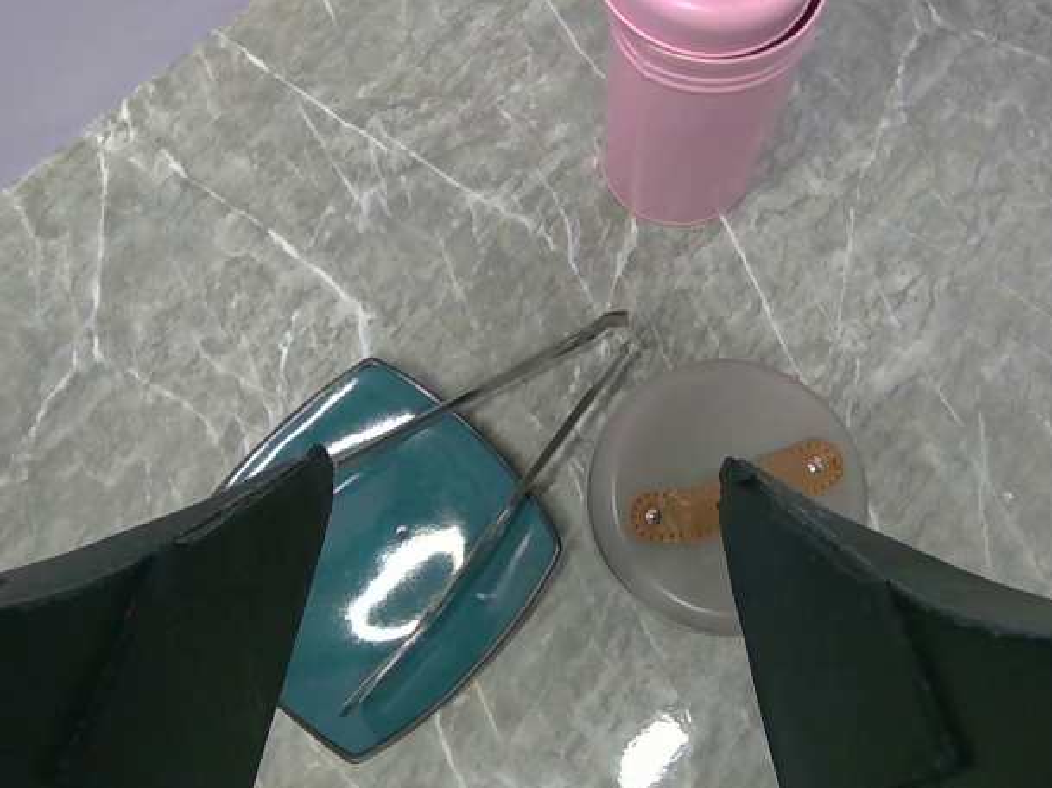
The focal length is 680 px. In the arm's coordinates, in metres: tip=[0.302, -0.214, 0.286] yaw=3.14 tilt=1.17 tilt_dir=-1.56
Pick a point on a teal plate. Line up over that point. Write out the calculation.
Teal plate: pixel (417, 502)
Where the gripper would land: (557, 542)
Offset right in the picture: about -0.083 m
Offset up in the picture: about 0.023 m
Picture right, in the arm's axes = (cos(yaw), sin(yaw)) = (cos(3.14), sin(3.14)) = (-1.000, 0.002)
Picture up, in the arm's axes = (-sin(yaw), cos(yaw)) = (-0.002, -1.000)
Move = offset right * picture right + offset up * picture up = -0.083 * (-1.000, 0.002) + 0.023 * (-0.002, -1.000) = (0.083, -0.023) m
Target = tip + move = (0.302, -0.214) + (0.083, -0.023) = (0.385, -0.237) m
Length of the move = sqrt(0.083^2 + (-0.023)^2) = 0.086 m
Already lined up (within 0.02 m)? 0.086 >= 0.02, so no
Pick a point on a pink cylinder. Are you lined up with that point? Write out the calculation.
Pink cylinder: pixel (693, 118)
Where the gripper would land: (557, 542)
Offset right in the picture: about 0.072 m
Offset up in the picture: about 0.209 m
Picture right, in the arm's axes = (cos(yaw), sin(yaw)) = (cos(3.14), sin(3.14)) = (-1.000, 0.002)
Picture up, in the arm's axes = (-sin(yaw), cos(yaw)) = (-0.002, -1.000)
Move = offset right * picture right + offset up * picture up = 0.072 * (-1.000, 0.002) + 0.209 * (-0.002, -1.000) = (-0.072, -0.209) m
Target = tip + move = (0.302, -0.214) + (-0.072, -0.209) = (0.230, -0.423) m
Length of the move = sqrt((-0.072)^2 + (-0.209)^2) = 0.221 m
Lined up (within 0.02 m)? 0.221 >= 0.02, so no
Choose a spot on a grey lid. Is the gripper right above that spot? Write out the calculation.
Grey lid: pixel (697, 415)
Where the gripper would land: (557, 542)
Offset right in the picture: about 0.058 m
Offset up in the picture: about 0.039 m
Picture right, in the arm's axes = (cos(yaw), sin(yaw)) = (cos(3.14), sin(3.14)) = (-1.000, 0.002)
Picture up, in the arm's axes = (-sin(yaw), cos(yaw)) = (-0.002, -1.000)
Move = offset right * picture right + offset up * picture up = 0.058 * (-1.000, 0.002) + 0.039 * (-0.002, -1.000) = (-0.058, -0.039) m
Target = tip + move = (0.302, -0.214) + (-0.058, -0.039) = (0.244, -0.253) m
Length of the move = sqrt((-0.058)^2 + (-0.039)^2) = 0.070 m
Lined up (within 0.02 m)? 0.070 >= 0.02, so no
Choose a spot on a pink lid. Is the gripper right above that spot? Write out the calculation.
Pink lid: pixel (700, 12)
Where the gripper would land: (557, 542)
Offset right in the picture: about 0.066 m
Offset up in the picture: about 0.215 m
Picture right, in the arm's axes = (cos(yaw), sin(yaw)) = (cos(3.14), sin(3.14)) = (-1.000, 0.002)
Picture up, in the arm's axes = (-sin(yaw), cos(yaw)) = (-0.002, -1.000)
Move = offset right * picture right + offset up * picture up = 0.066 * (-1.000, 0.002) + 0.215 * (-0.002, -1.000) = (-0.066, -0.215) m
Target = tip + move = (0.302, -0.214) + (-0.066, -0.215) = (0.236, -0.429) m
Length of the move = sqrt((-0.066)^2 + (-0.215)^2) = 0.225 m
Lined up (within 0.02 m)? 0.225 >= 0.02, so no
